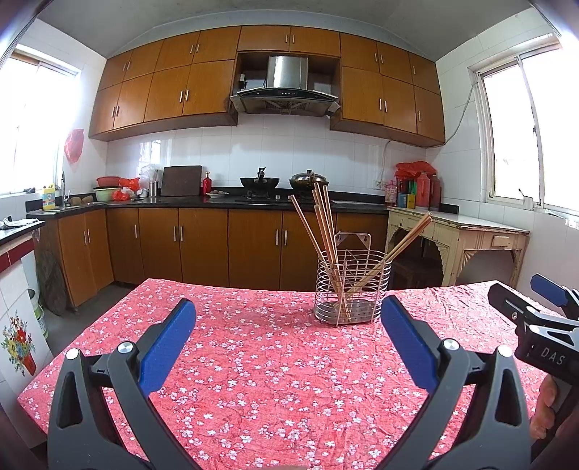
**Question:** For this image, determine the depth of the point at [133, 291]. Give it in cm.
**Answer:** 41.6 cm

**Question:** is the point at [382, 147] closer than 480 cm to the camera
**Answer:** yes

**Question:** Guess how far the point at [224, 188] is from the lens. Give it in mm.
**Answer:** 1911 mm

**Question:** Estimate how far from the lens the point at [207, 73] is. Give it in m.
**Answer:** 1.377 m

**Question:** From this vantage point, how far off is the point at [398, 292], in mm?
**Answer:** 521 mm

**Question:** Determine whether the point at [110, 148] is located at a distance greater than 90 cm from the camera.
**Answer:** yes

